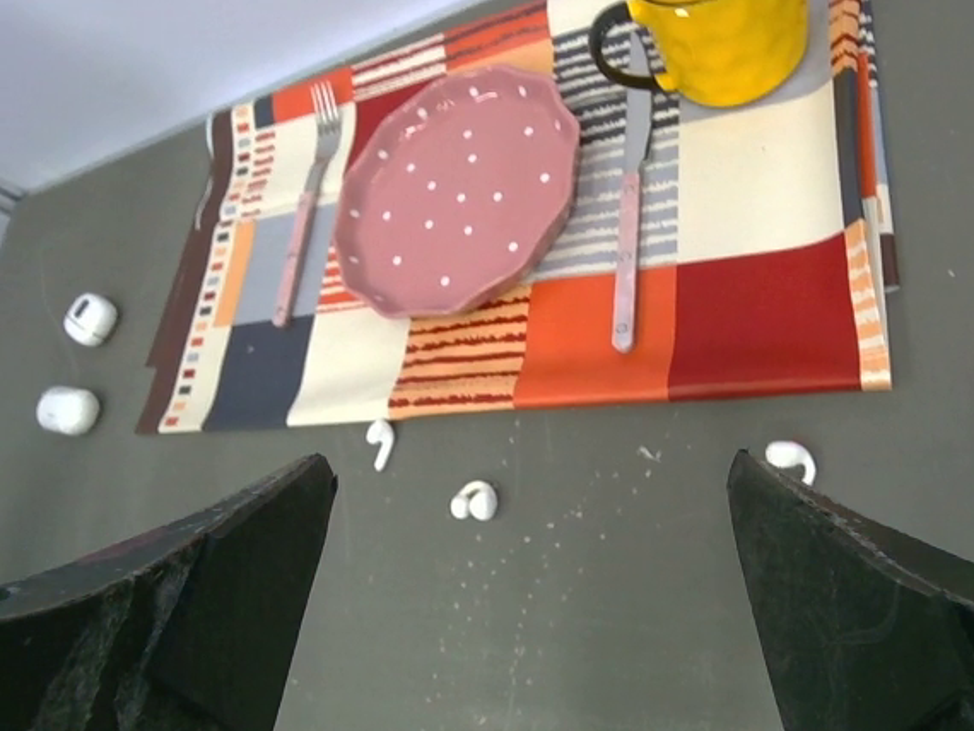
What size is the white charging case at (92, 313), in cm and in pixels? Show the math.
True size ≈ 4.8 cm
Edges: (78, 342), (102, 295)
Size in the image = sqrt((102 - 78)^2 + (342 - 295)^2) = 53 px
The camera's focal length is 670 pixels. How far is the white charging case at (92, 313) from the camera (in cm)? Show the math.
Distance from the camera = focal length * true size / size in the image = 670 * 4.8 / 53 = 60.7 cm
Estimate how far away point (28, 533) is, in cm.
57.1
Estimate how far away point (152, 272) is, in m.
0.620
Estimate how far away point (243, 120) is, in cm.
61.2
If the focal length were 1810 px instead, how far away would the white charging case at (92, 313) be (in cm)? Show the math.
Distance from the camera = focal length * true size / size in the image = 1810 * 4.8 / 53 = 163.9 cm
